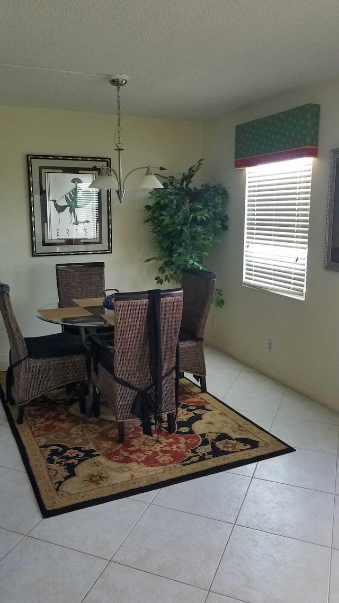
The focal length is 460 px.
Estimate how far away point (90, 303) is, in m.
3.88
